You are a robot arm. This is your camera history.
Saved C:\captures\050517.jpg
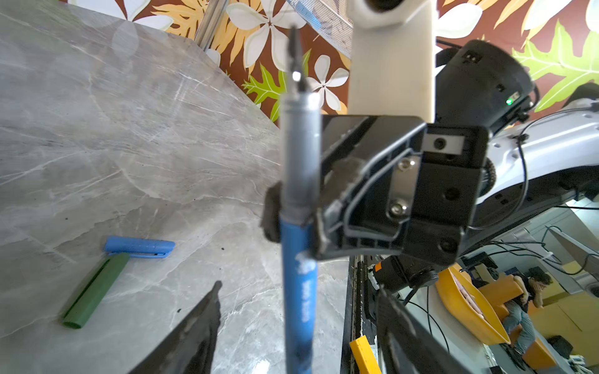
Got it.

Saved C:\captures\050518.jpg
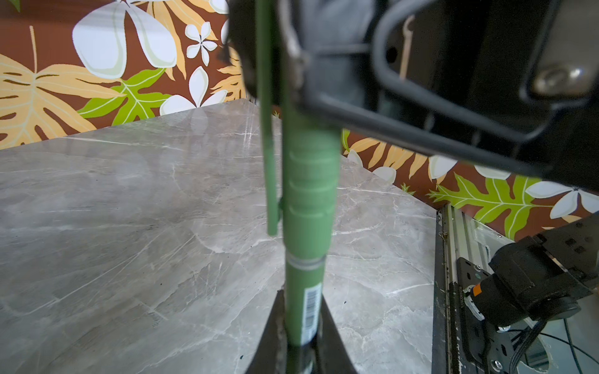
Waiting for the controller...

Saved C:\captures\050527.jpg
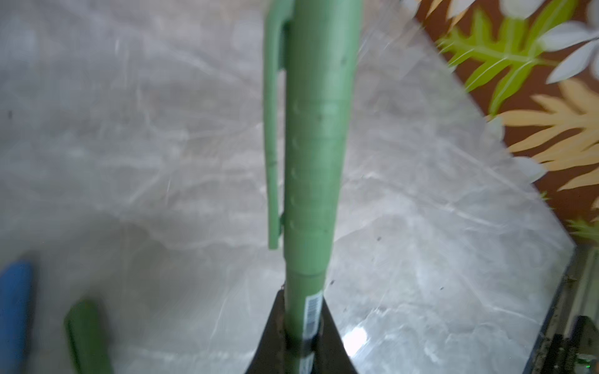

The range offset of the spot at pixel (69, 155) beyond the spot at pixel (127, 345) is 0.027 m.
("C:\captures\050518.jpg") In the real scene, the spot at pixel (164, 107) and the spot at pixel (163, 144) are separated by 0.143 m, point to point.
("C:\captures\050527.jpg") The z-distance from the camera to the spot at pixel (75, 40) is 0.212 m.
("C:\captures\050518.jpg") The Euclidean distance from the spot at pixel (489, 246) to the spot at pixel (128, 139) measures 0.864 m.
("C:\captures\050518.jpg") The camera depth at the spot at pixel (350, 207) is 0.483 m.
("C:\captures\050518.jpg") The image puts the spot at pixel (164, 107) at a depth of 0.539 m.
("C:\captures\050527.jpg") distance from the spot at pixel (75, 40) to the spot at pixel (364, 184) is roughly 0.349 m
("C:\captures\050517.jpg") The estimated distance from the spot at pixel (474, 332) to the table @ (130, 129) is 0.997 m.
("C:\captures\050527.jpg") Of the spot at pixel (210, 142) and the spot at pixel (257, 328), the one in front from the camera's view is the spot at pixel (257, 328).
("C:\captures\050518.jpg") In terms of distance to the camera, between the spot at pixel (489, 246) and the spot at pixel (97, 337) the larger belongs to the spot at pixel (489, 246).
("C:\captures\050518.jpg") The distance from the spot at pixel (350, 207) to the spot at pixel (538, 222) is 0.475 m.
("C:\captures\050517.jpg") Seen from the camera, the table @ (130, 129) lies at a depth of 0.298 m.
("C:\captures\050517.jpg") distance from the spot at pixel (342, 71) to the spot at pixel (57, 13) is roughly 0.592 m
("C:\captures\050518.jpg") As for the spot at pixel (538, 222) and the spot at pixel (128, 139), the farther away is the spot at pixel (538, 222).
